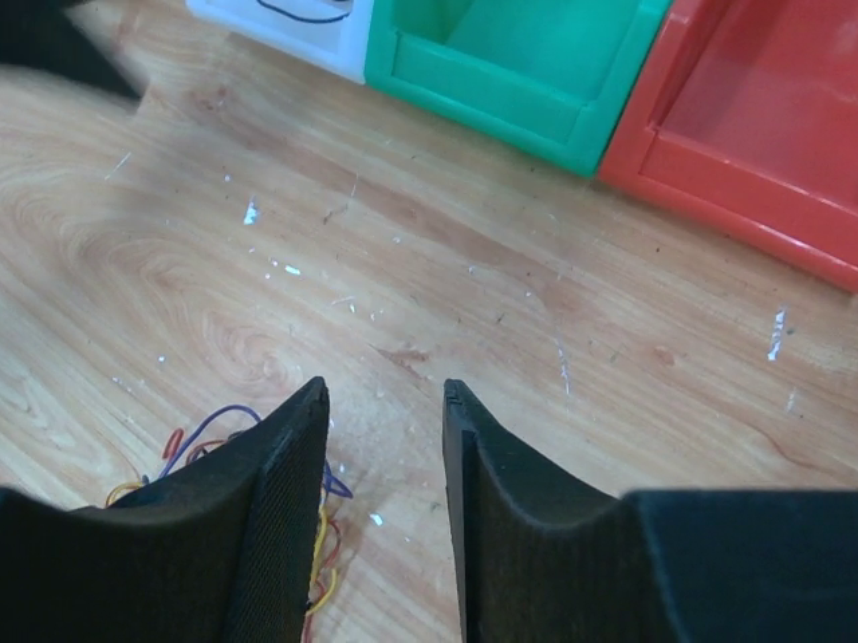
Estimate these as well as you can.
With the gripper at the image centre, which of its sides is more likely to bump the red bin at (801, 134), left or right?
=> right
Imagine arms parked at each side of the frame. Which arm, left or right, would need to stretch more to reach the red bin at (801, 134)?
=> left
